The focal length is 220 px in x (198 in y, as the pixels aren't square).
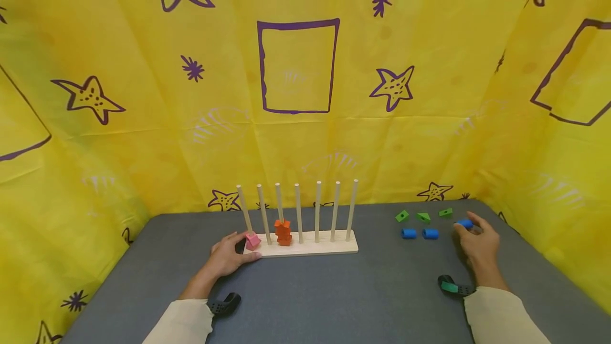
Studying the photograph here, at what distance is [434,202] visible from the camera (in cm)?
69.9

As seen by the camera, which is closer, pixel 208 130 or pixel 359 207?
pixel 208 130

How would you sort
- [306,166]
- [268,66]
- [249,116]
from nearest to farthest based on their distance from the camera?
1. [268,66]
2. [249,116]
3. [306,166]

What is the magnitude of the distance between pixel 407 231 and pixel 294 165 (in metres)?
0.351

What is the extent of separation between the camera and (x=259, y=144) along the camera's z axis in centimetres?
53.5

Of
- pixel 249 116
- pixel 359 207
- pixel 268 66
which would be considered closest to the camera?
pixel 268 66

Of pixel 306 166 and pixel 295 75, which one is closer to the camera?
pixel 295 75

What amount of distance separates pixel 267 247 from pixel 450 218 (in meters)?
0.517

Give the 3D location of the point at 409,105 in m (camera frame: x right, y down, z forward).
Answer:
(0.231, -0.168, 0.509)

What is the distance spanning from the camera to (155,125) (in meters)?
0.488

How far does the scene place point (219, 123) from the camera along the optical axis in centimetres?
50.5

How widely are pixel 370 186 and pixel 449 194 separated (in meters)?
0.259

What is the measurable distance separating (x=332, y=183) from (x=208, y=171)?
337mm

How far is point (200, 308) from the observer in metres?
0.383

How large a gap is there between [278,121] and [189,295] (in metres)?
0.416

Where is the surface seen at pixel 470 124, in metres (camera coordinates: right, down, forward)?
(0.385, -0.125, 0.531)

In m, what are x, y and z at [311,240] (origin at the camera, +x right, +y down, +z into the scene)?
(0.005, 0.194, 0.561)

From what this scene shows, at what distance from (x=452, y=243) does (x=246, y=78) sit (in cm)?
64.7

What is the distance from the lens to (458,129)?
53.5cm

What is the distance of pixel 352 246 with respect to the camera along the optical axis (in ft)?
1.790

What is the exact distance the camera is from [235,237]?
0.524m

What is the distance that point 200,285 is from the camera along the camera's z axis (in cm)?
40.9
